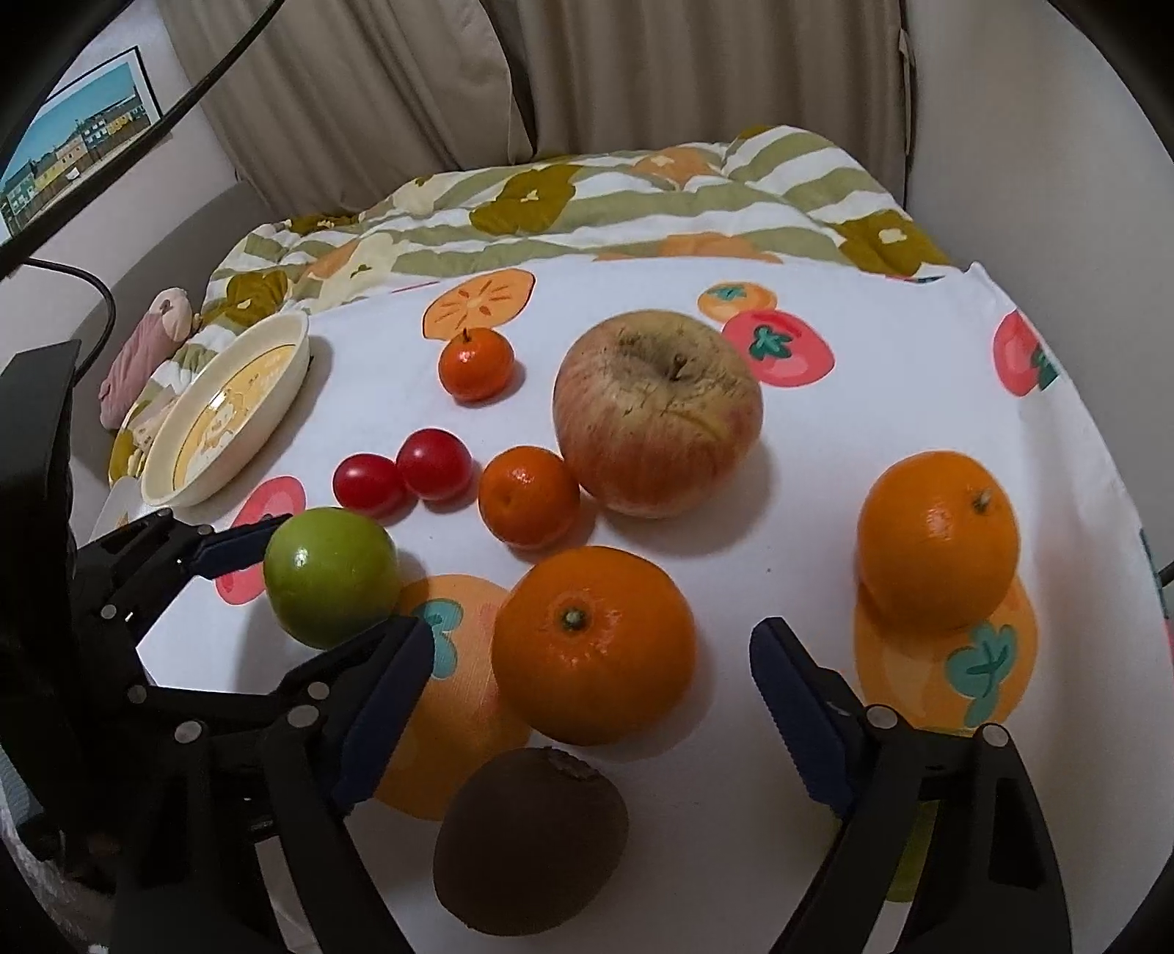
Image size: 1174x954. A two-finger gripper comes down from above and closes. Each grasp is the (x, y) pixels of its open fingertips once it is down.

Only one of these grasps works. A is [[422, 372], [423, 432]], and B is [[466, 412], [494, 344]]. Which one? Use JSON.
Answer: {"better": "B", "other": "misses"}

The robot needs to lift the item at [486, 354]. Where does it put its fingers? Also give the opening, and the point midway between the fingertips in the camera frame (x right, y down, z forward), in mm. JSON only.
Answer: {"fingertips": [[429, 400], [529, 346]], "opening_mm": 60, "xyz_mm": [-56, -67, 223]}

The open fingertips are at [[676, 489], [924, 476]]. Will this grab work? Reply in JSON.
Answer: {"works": false, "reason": "finger_hits_object"}

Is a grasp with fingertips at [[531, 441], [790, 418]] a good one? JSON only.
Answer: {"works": true}

